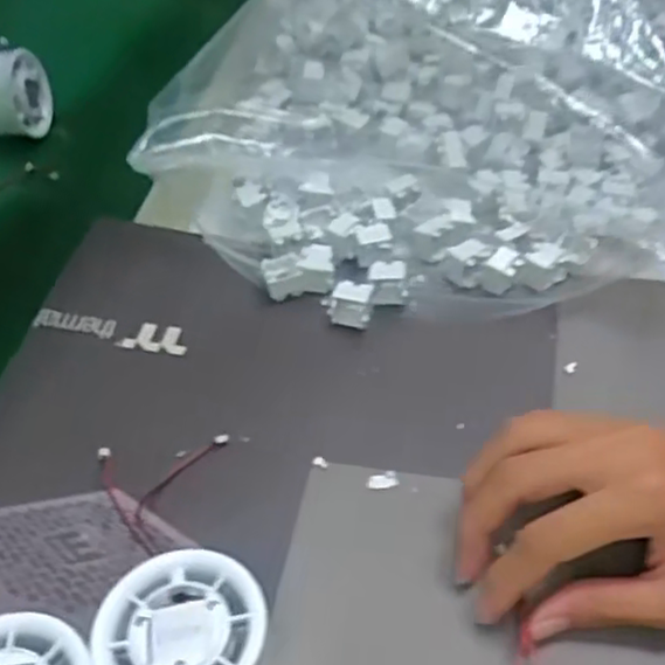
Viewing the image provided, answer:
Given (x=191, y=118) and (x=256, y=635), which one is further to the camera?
(x=191, y=118)

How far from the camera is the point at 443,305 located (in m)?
0.437

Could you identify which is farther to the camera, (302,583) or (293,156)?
(293,156)

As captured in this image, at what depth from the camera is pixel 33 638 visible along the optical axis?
283 millimetres

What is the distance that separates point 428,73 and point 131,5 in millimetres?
442

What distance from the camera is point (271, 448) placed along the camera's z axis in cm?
38.8

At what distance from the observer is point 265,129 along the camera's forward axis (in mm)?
519

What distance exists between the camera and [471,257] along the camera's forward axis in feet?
1.421

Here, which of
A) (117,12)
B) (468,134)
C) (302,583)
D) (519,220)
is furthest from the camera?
(117,12)

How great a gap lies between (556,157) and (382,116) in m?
0.119

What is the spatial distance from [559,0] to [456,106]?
9.6cm

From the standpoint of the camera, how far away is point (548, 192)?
0.471m

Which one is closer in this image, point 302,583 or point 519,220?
point 302,583

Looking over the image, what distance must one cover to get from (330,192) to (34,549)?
255 millimetres

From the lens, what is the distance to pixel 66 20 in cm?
90.3

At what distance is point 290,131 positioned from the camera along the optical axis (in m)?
0.522

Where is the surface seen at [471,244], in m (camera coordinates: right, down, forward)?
(0.078, -0.049, 0.440)

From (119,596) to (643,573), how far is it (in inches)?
7.79

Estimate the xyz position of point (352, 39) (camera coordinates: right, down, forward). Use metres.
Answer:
(0.014, -0.198, 0.543)

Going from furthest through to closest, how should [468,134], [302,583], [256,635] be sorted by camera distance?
[468,134]
[302,583]
[256,635]

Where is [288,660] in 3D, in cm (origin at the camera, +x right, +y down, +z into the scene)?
(-1.8, 13.3, 32.5)

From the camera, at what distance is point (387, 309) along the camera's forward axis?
441 millimetres

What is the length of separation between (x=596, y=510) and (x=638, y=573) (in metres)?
0.042
